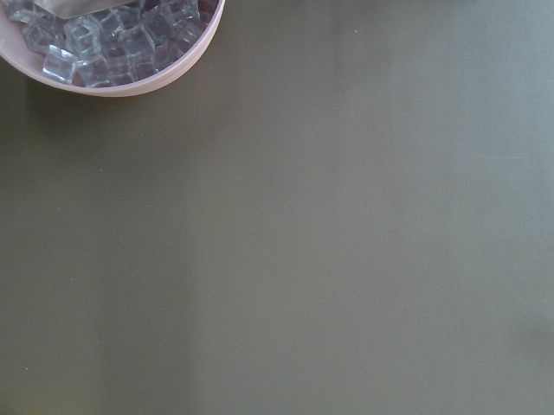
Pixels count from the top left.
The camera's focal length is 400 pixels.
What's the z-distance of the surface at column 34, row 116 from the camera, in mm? 388 millimeters
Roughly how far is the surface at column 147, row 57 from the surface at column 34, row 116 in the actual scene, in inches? 5.5 inches
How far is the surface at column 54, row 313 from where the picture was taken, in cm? 38.5 centimeters
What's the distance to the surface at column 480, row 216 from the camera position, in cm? 40.6 centimeters
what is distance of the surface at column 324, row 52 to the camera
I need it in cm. 40.3 centimeters
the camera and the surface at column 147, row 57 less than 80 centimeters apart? yes
